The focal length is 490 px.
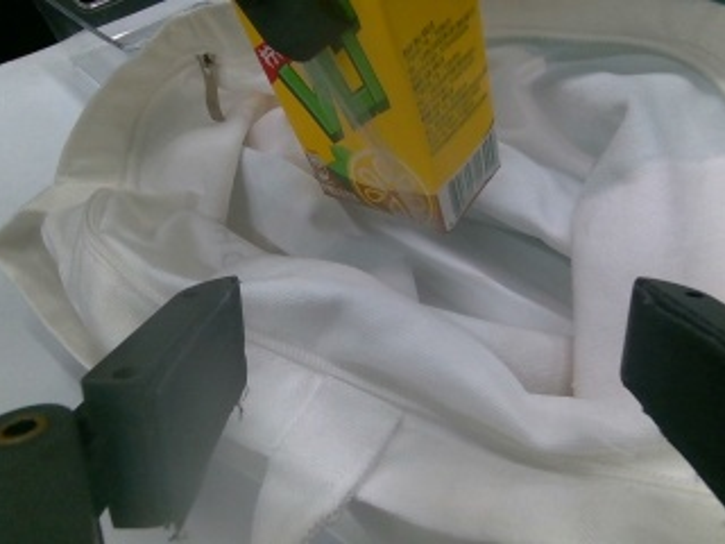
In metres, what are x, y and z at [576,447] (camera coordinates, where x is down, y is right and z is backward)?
(0.042, 0.052, -0.116)

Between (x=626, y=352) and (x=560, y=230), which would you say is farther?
(x=560, y=230)

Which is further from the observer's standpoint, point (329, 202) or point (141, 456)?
point (329, 202)

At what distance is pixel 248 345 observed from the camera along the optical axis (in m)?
0.142

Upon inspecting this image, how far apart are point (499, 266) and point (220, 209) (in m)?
0.127

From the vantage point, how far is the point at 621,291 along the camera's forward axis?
0.487 ft

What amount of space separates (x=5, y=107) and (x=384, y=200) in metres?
0.409

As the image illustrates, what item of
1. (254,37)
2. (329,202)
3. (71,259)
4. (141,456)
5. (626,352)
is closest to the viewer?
(141,456)

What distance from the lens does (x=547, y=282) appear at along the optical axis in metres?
0.215

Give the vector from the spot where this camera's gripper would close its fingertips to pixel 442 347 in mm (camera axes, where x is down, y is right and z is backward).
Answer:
(11, 6, -12)

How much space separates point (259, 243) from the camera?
218mm

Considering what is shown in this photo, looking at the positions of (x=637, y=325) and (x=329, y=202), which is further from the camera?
(x=329, y=202)

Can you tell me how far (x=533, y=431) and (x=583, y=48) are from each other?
172 mm

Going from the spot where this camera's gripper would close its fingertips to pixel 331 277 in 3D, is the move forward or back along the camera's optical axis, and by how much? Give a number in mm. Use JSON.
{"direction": "forward", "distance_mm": 23}

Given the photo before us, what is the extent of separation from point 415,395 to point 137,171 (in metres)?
0.193

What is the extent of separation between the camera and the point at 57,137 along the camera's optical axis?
0.384 metres

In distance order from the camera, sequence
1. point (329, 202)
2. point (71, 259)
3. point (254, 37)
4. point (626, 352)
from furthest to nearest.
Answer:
point (329, 202)
point (71, 259)
point (254, 37)
point (626, 352)

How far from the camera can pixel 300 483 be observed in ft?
0.384

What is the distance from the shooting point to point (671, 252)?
0.149 m

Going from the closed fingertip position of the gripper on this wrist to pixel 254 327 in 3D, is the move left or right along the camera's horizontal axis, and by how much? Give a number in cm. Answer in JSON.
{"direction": "left", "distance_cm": 4.5}

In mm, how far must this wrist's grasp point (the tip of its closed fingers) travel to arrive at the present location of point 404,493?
43

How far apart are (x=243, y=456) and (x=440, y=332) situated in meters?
0.062

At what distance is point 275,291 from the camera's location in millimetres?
134

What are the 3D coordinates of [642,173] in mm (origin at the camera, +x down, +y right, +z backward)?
(-33, 95, -160)

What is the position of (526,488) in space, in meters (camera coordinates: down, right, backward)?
(0.050, 0.038, -0.111)

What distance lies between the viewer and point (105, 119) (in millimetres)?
242

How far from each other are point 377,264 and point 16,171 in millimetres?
306
